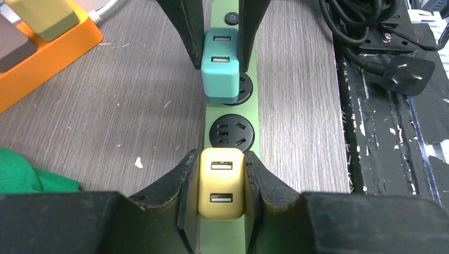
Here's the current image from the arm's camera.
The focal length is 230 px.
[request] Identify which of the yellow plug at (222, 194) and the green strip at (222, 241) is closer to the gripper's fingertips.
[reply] the yellow plug
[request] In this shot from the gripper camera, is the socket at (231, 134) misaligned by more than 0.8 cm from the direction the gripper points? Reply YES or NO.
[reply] YES
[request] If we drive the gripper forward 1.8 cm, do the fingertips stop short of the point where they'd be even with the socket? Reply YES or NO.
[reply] YES
